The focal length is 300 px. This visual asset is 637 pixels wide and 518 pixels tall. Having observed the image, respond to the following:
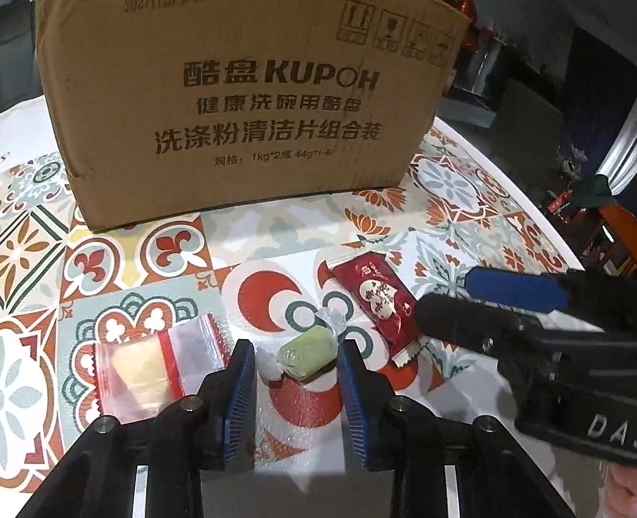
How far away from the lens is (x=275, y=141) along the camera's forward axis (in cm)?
15.5

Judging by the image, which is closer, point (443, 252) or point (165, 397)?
point (165, 397)

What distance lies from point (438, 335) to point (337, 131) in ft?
0.410

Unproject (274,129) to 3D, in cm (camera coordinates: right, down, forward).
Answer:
(-2.2, -6.9, 14.8)

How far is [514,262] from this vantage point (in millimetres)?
215

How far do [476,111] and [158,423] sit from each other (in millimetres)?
3134

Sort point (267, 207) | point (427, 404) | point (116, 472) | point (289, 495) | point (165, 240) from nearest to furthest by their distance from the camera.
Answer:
point (116, 472), point (289, 495), point (427, 404), point (165, 240), point (267, 207)

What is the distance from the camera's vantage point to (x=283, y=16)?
98 mm

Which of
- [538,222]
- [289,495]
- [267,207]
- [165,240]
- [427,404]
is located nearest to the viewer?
[289,495]

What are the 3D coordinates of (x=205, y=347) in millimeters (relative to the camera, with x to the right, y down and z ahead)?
(-47, 37, 116)

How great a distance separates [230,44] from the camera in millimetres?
101

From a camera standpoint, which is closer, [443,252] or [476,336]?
[476,336]

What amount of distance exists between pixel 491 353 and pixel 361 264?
8.0 cm

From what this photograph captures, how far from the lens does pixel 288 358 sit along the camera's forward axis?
120 millimetres

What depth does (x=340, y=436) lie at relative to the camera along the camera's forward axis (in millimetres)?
110

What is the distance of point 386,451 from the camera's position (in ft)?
0.213

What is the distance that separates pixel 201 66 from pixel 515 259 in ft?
0.861

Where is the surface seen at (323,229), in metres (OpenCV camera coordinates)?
(0.003, -0.019, 0.186)

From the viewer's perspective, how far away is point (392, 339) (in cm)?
13.4

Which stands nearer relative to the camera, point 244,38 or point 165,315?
point 244,38

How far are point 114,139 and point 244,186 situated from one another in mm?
83

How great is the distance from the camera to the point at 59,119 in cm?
8.4

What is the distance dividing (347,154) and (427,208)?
0.280 feet
